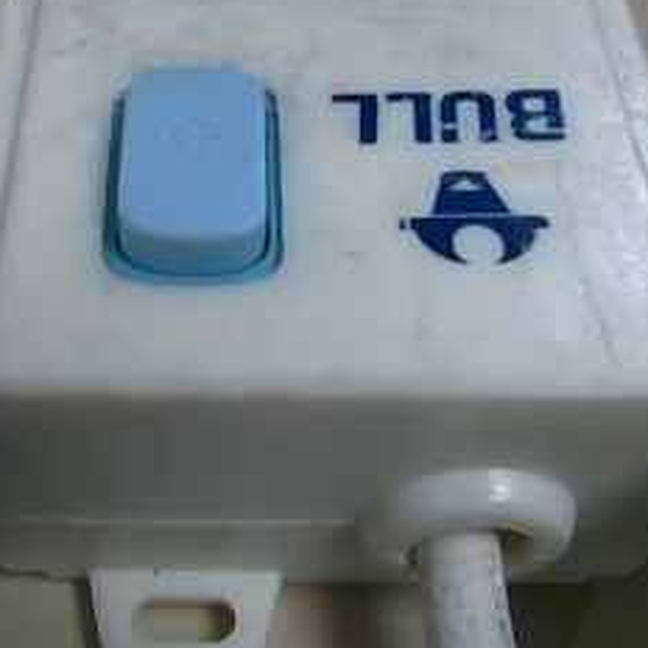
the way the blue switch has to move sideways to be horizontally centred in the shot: right.
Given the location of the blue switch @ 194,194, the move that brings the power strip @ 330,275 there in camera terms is 0.010m to the left, 0.006m up and 0.000m forward.
